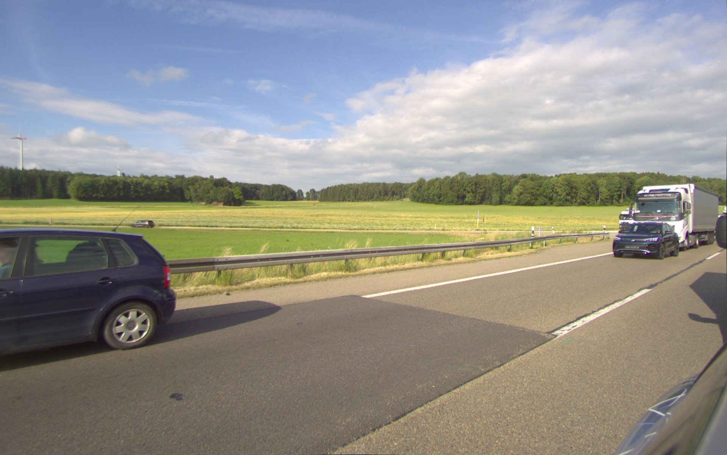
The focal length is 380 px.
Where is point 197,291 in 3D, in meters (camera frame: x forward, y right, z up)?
(8.12, -3.47, -1.42)

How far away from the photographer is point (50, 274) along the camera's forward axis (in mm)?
4720

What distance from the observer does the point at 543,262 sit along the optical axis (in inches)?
580

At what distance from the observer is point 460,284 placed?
9.56 metres

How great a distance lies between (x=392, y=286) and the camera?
928 cm

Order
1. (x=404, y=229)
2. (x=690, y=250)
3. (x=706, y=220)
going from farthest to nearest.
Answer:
(x=404, y=229) → (x=706, y=220) → (x=690, y=250)

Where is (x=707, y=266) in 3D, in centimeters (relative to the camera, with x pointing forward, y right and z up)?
(1329, 1231, -147)

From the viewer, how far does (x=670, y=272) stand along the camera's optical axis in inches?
461

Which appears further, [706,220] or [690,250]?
[706,220]

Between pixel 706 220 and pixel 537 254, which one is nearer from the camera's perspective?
pixel 537 254

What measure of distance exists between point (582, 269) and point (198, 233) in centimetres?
6042

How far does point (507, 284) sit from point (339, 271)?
186 inches

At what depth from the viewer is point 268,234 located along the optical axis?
196ft

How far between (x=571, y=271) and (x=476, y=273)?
10.5 feet

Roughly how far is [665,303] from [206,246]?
38087mm

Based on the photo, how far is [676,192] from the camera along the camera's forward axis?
2176cm

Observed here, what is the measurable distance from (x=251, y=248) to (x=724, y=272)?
33.3 meters

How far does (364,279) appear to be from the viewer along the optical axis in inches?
407

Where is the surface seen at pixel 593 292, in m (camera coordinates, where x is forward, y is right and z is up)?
(8.24, 5.14, -1.46)

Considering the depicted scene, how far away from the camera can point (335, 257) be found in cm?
1121

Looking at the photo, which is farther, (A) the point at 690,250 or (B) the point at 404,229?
(B) the point at 404,229

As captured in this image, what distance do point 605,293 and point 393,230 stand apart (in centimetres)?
5783

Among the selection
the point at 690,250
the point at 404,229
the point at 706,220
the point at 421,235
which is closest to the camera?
the point at 690,250
